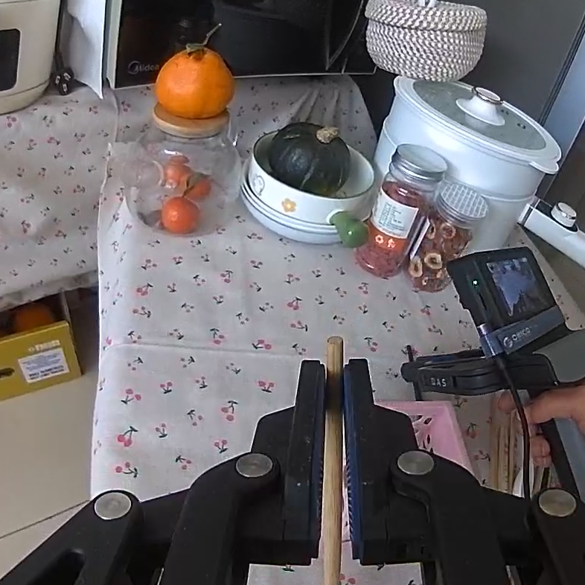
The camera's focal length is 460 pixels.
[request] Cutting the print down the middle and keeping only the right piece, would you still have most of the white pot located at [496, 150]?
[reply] yes
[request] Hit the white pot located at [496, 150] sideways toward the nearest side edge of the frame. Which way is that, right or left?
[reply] right
